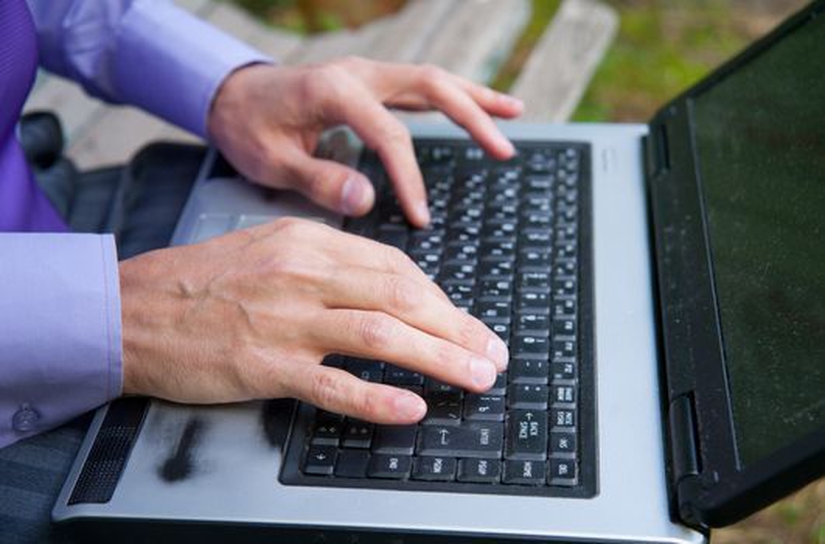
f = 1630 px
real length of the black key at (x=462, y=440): 3.5 centimetres.
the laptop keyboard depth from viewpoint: 76.7 centimetres.
